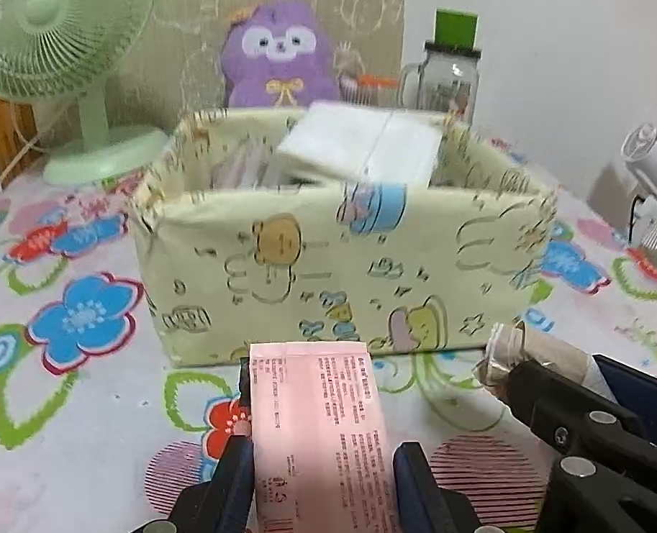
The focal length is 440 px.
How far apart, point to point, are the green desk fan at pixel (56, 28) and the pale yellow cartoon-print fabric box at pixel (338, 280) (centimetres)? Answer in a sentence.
The vector from the green desk fan at pixel (56, 28) to the pale yellow cartoon-print fabric box at pixel (338, 280) has a length of 37.2 centimeters.
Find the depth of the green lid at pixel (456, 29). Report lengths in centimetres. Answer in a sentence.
From where the picture was taken, the green lid at pixel (456, 29) is about 47.3 centimeters away.
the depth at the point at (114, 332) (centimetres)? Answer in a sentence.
From where the picture was taken, the point at (114, 332) is about 24.5 centimeters away.
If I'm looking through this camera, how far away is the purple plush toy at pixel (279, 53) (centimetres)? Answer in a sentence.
The distance between the lens and the purple plush toy at pixel (279, 53) is 49.2 centimeters.
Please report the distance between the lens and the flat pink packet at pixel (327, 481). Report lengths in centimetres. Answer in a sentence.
The distance between the lens and the flat pink packet at pixel (327, 481) is 10.6 centimeters.
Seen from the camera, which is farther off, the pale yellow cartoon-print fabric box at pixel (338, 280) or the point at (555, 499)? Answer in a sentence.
Given the pale yellow cartoon-print fabric box at pixel (338, 280) and the point at (555, 499), the farther one from the lens is the pale yellow cartoon-print fabric box at pixel (338, 280).
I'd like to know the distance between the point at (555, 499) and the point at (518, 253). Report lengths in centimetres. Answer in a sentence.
The point at (555, 499) and the point at (518, 253) sit about 15.7 centimeters from each other.
